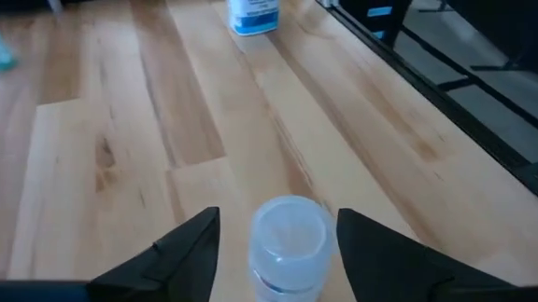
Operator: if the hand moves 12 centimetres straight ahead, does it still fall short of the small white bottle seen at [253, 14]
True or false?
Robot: True.
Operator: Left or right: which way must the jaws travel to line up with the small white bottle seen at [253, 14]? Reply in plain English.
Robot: The lateral correction needed for the small white bottle seen at [253, 14] is to the left.
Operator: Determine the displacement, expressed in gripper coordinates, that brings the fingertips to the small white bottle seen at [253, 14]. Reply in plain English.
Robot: The hand-frame displacement from the fingertips to the small white bottle seen at [253, 14] is 1.5 centimetres to the left, 10.1 centimetres up and 24.8 centimetres forward.
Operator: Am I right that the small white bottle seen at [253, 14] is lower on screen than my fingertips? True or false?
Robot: False.
